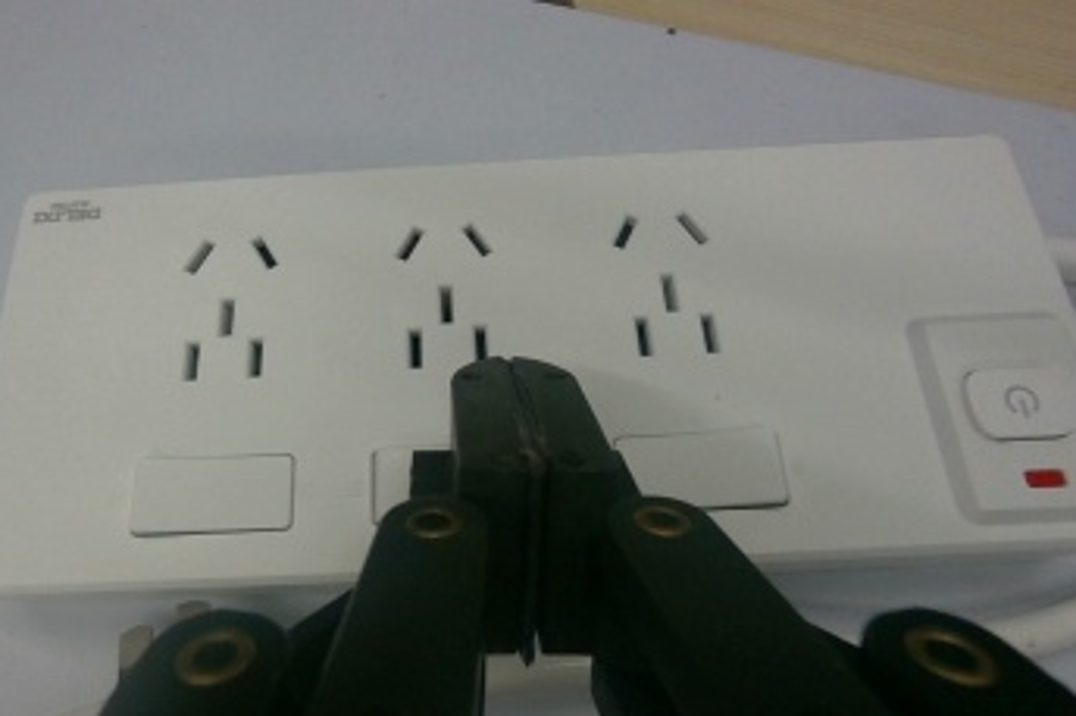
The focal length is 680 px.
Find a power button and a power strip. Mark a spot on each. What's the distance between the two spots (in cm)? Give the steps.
Power button: pixel (1018, 398), depth ≈ 12.1 cm
Power strip: pixel (799, 307), depth ≈ 13.2 cm
Gap in the image plane ≈ 3.8 cm
Depth gap = 13.2 - 12.1 = 1.1 cm
Straight-line distance = sqrt(gap in the image plane^2 + depth gap^2) = sqrt(3.8^2 + 1.1^2) = 4.0 cm
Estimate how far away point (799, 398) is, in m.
0.126
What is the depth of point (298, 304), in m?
0.137
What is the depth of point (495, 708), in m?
0.131
